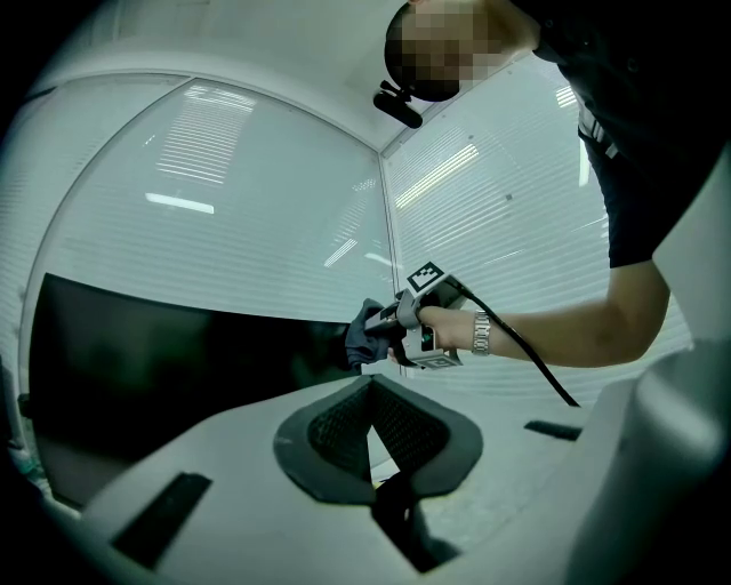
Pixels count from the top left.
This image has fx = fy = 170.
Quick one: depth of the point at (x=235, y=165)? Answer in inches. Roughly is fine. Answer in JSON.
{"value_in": 17}
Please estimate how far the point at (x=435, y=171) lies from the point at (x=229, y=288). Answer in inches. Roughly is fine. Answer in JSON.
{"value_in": 37}
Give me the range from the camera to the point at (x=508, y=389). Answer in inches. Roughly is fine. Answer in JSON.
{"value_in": 15}
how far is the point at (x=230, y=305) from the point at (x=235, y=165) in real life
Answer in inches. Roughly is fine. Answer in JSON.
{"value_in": 20}
